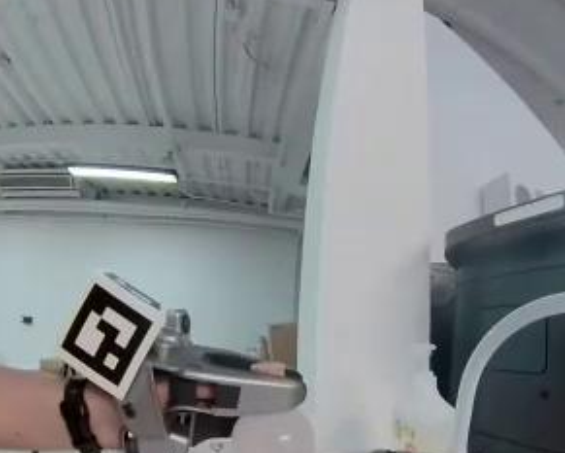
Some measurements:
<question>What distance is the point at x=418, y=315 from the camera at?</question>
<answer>518 mm</answer>
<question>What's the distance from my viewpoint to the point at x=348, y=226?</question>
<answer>556 mm</answer>
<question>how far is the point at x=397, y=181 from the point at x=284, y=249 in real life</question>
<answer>3738 mm</answer>
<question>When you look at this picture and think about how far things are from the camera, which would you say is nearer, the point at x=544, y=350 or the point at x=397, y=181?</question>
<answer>the point at x=544, y=350</answer>
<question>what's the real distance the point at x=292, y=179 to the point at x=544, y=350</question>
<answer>3033 mm</answer>
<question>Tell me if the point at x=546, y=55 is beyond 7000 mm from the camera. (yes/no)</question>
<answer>no</answer>
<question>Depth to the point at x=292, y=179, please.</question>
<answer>3248 mm</answer>
